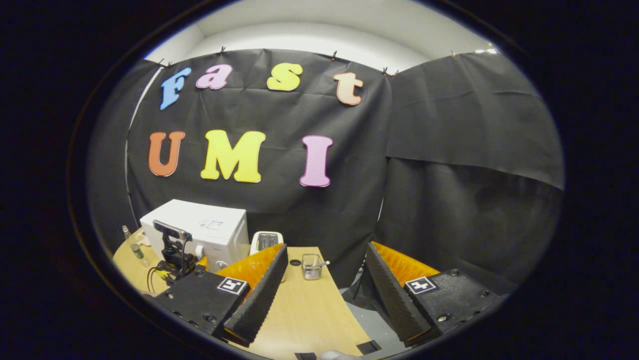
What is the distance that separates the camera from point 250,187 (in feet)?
2.624

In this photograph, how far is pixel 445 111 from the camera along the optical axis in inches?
19.10

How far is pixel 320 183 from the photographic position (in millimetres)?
875

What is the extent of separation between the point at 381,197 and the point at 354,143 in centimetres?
40.7

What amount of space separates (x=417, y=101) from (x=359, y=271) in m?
1.438

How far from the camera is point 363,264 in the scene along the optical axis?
1066 mm

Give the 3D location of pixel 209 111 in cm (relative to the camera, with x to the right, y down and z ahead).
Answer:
(-64.1, -46.8, 65.6)

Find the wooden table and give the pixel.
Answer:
(304,310)

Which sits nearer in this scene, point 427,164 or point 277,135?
point 427,164

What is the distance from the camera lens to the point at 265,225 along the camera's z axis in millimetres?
842

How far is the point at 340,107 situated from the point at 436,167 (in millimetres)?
650

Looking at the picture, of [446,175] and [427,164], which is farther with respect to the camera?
[427,164]

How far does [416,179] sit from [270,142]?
769 millimetres

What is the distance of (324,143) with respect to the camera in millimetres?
846

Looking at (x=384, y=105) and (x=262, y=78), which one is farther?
(x=384, y=105)

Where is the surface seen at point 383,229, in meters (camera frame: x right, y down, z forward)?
(0.372, 0.307, 0.870)

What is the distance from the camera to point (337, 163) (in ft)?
2.899

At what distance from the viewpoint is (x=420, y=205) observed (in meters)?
0.620
